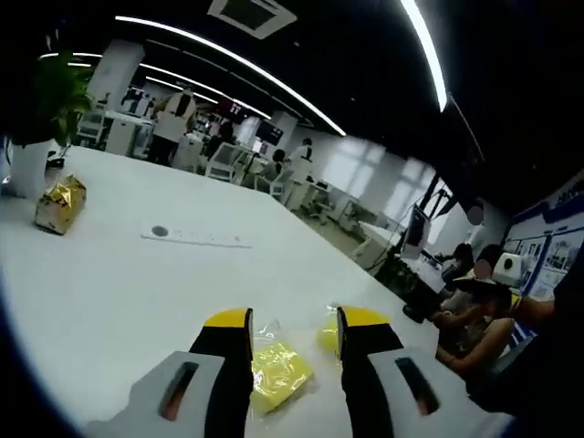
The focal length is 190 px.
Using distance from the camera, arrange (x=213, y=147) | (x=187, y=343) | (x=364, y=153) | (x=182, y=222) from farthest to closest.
(x=364, y=153)
(x=213, y=147)
(x=182, y=222)
(x=187, y=343)

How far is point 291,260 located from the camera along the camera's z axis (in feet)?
1.769

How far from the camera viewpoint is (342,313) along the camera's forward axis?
0.088m

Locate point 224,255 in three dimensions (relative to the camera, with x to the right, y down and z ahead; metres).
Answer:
(-0.160, 0.081, 0.409)

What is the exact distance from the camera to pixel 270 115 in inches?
231.86

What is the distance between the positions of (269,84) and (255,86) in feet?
1.378

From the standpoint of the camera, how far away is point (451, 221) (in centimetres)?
328.1

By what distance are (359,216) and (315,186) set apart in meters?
1.363

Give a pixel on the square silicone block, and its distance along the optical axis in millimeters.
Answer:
[276, 372], 167 millimeters

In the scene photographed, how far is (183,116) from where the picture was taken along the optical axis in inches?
72.18

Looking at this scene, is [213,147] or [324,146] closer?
[213,147]

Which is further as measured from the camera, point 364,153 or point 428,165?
point 364,153

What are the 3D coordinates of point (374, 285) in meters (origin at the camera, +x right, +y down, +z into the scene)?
(0.286, 0.239, 0.627)

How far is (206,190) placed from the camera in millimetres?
739

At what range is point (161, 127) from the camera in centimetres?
170.9

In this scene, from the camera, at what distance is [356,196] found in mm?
4930

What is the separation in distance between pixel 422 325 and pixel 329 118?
522.1 centimetres

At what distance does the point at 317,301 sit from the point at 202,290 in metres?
0.250
